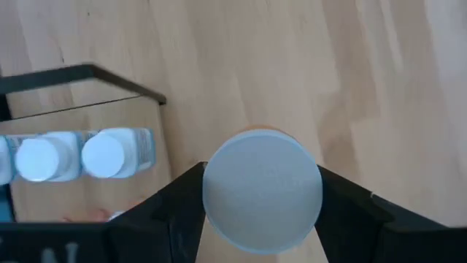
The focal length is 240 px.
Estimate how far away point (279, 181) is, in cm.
8.6
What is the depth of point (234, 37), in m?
0.336
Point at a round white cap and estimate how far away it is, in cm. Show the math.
Location: (263, 183)
Edge pixels: (215, 153), (311, 229)
Size in the image = √((311 - 215)² + (229 - 153)²) = 122 px
Actual size ≈ 4.5 cm
Depth = focal length × actual size / size in the image = 240 × 4.5 / 122 = 8.9 cm
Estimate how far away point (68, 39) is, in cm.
33.6
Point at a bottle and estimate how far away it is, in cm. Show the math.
Location: (119, 152)
Edge pixels: (118, 128), (118, 177)
Size in the image = 177 - 128 = 49 px
Actual size ≈ 4.6 cm
Depth = focal length × actual size / size in the image = 240 × 4.6 / 49 = 22.5 cm
